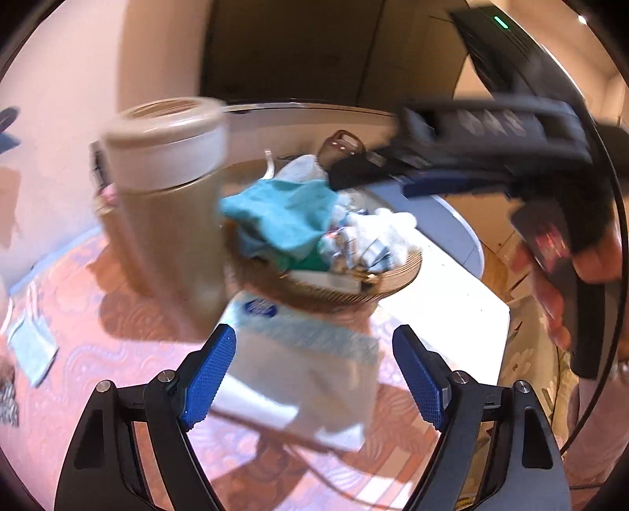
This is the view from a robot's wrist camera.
Looking at the spot at pixel 196,434 and the spot at pixel 231,340, what sits nearer the lens is the spot at pixel 231,340.
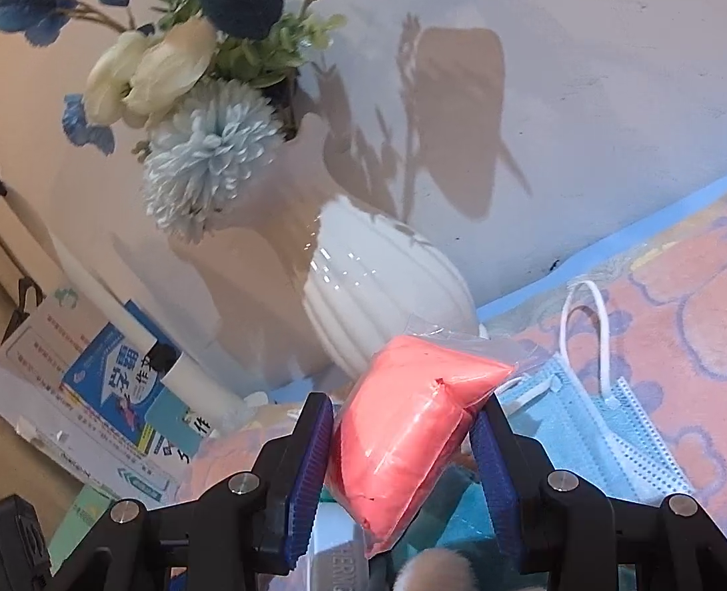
Looking at the spot at pixel 191,306 and the spot at pixel 361,269, what sits nearer the lens is the spot at pixel 361,269.
